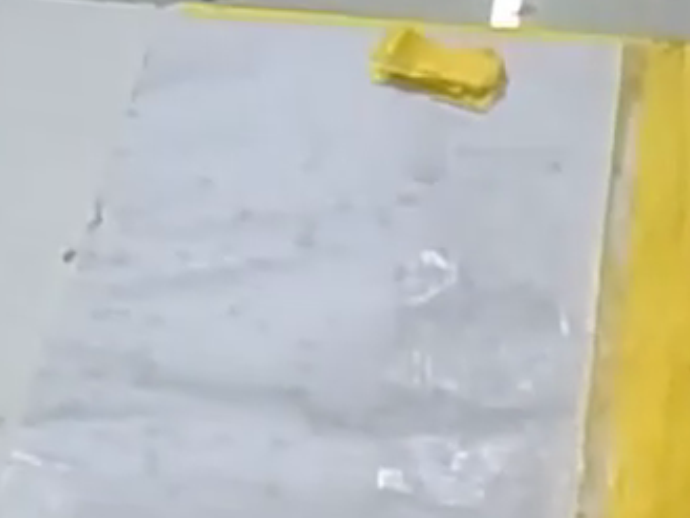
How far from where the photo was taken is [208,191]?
0.276m

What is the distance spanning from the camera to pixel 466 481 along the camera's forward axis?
240 mm

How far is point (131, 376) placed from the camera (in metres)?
0.253

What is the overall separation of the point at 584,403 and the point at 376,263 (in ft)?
0.139

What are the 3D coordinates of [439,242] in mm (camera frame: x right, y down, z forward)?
(16, -3, 268)

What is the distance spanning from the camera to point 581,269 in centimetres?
26.3

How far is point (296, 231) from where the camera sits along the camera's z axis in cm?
26.9

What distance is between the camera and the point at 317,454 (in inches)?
9.57

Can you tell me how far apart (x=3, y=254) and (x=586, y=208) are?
102 millimetres

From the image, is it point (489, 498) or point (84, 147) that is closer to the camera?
point (489, 498)

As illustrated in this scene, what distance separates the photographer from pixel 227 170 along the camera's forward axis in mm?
279

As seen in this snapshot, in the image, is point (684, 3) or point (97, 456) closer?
point (97, 456)

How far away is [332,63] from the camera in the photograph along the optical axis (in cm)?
29.5

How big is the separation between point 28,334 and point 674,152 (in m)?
0.117

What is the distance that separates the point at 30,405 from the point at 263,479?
0.135 feet

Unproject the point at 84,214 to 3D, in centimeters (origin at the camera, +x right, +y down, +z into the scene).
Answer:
(-4.7, -0.8, 27.6)

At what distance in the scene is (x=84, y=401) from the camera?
9.87 inches

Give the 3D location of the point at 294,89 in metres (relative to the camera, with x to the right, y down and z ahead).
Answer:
(-0.009, -0.032, 0.291)

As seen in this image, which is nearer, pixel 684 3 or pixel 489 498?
pixel 489 498

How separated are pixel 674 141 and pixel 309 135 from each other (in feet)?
0.213

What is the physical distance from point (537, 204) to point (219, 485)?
7.7 centimetres
